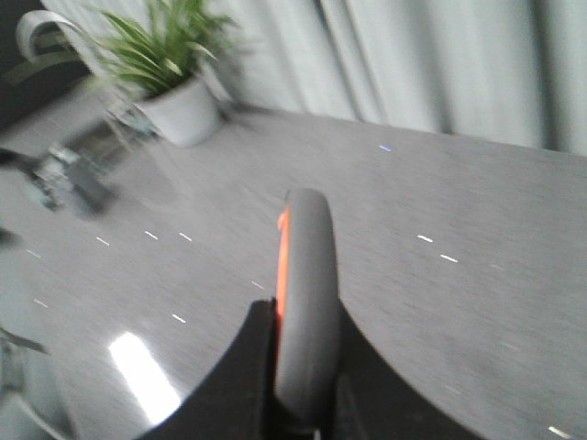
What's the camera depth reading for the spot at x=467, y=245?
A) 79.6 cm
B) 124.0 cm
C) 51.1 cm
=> C
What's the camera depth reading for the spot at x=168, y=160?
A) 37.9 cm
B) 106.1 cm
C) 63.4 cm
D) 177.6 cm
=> B
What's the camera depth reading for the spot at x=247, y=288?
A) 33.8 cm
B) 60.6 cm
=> B
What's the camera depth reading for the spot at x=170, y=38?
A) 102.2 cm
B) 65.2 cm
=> A
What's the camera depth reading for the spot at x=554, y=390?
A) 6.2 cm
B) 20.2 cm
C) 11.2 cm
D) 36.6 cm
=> D
